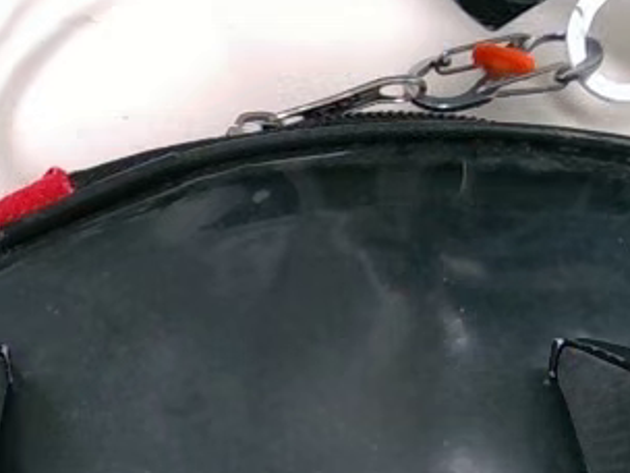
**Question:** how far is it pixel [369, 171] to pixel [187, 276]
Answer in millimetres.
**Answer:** The actual distance between pixel [369, 171] and pixel [187, 276] is close to 33 mm.

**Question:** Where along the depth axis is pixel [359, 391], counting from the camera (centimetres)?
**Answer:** In camera coordinates, pixel [359, 391] has a depth of 10.5 cm.

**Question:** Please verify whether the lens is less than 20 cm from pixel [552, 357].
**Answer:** yes

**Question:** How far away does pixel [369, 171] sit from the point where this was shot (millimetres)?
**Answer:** Pixel [369, 171] has a depth from the camera of 125 mm.

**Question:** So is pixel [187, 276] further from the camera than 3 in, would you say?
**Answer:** yes

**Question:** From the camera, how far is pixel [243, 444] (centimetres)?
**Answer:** From where the picture was taken, pixel [243, 444] is about 9.8 cm away.

